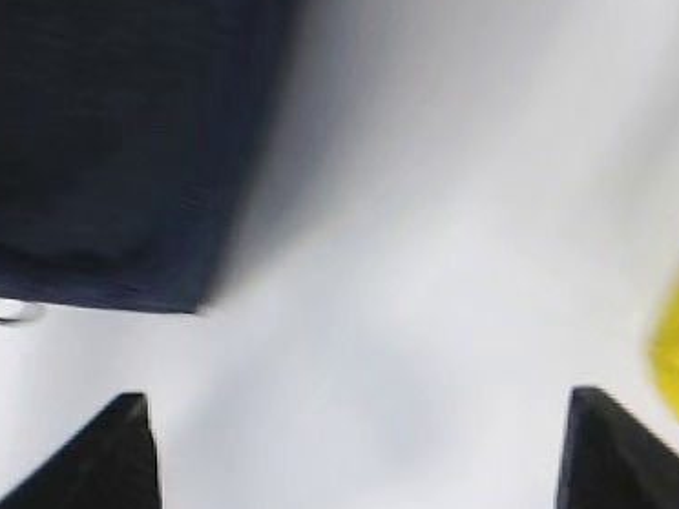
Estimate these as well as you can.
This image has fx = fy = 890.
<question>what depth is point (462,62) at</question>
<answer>30.6 centimeters</answer>
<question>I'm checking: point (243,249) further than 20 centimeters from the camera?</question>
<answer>yes</answer>
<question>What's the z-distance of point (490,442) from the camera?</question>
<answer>31.4 centimeters</answer>
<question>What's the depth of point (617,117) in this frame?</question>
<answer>26.7 centimeters</answer>
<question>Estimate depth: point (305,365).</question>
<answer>38.2 centimeters</answer>
